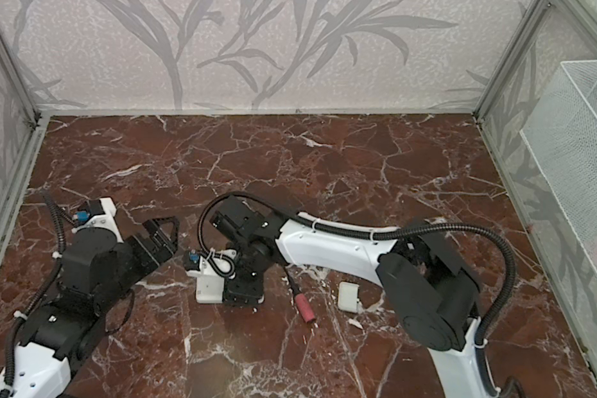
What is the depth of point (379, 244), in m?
0.567
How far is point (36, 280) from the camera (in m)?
0.953
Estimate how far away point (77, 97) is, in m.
1.257
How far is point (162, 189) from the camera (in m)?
1.101
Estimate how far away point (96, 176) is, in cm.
112.2
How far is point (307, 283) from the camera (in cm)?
94.6
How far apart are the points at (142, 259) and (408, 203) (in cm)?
64.5
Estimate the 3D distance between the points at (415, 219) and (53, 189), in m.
0.831
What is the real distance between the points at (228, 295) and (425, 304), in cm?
39.7
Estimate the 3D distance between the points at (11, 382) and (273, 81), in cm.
90.3
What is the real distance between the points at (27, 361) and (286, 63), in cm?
87.5
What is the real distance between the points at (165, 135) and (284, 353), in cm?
60.4
